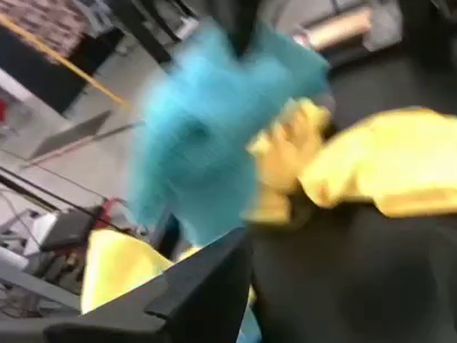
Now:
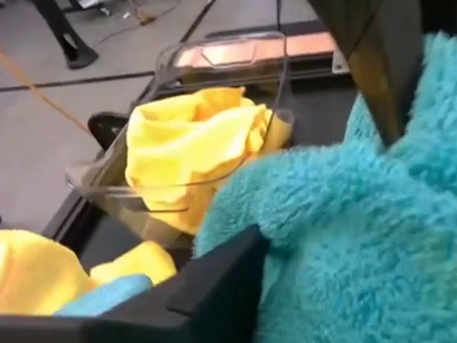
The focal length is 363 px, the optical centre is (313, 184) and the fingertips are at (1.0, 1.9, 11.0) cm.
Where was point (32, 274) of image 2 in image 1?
[118, 263]
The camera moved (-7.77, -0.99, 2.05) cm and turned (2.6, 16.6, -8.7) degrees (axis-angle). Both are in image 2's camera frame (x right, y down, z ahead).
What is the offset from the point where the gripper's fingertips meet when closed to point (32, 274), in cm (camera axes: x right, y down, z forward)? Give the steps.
In image 1: (118, 263)
Lens distortion: small
Without the rotation = (118, 263) rotated by (-2.6, -16.6, 8.7) degrees = (-66, 255)
Parallax in x = -66 - 32 = -98 px
Pixels from centre = -66 - 313 = -379 px
Depth = (focal length * move right - pixels from centre * move ahead) / parallax = (363 * (-7.77) - (-379) * 2.05) / (-98) = (-2820.51 - (-776.95)) / (-98) = -2043.56 / (-98) = 20.9 cm
Right of the camera ~ -16.4 cm
Down from the camera ~ 5.2 cm
From the fingertips = (right, down, depth) - fingertips = (-16.4, 5.2, 20.9) - (1.0, 1.9, 11.0) = (-17.4, 3.3, 9.9) cm
Between the fingers? no
